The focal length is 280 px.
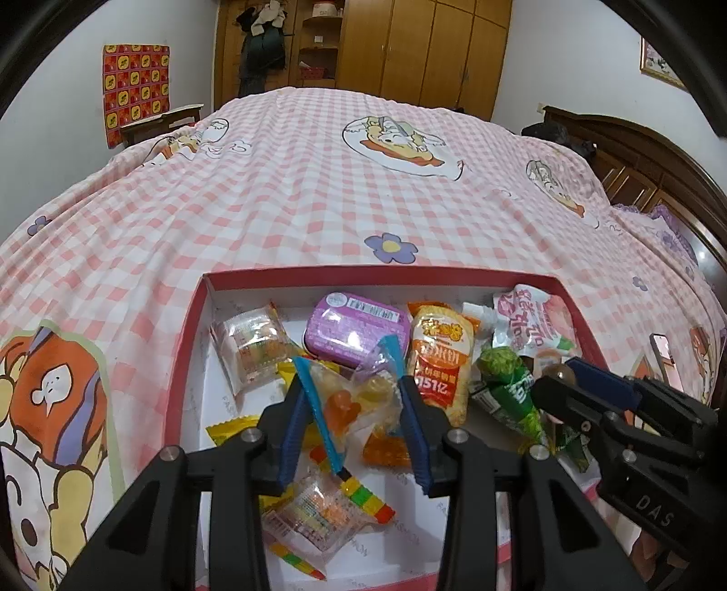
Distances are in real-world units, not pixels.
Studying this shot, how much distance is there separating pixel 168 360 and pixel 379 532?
0.150 m

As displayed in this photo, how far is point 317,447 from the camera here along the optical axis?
114 mm

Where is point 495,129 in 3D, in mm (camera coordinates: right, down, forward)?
(495, -627, 716)

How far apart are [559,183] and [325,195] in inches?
36.41

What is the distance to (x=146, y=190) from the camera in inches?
11.28

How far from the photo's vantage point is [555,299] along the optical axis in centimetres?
17.9

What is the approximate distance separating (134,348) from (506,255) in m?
0.350

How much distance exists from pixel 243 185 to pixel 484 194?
0.393 m

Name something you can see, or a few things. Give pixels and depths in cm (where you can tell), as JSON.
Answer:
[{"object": "orange cracker packet", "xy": [441, 359], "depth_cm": 14.3}, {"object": "wooden headboard", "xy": [636, 155]}, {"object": "purple tub", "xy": [355, 328], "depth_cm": 15.4}, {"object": "pink checked cover", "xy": [318, 191], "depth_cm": 31.3}, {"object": "clear blue-edged candy packet", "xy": [350, 405]}, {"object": "red-rimmed box", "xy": [373, 273], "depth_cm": 17.2}]

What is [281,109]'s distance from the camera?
0.559m

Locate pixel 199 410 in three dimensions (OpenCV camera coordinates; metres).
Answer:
(-0.082, 0.053, 0.126)

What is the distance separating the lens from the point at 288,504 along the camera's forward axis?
0.092m

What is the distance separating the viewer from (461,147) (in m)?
0.607

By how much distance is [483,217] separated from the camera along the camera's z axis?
0.355 m

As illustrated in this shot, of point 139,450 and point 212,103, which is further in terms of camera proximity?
point 212,103

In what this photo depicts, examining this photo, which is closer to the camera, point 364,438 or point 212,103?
point 364,438

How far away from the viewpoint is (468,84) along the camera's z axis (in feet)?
6.128

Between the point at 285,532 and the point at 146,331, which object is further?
the point at 146,331
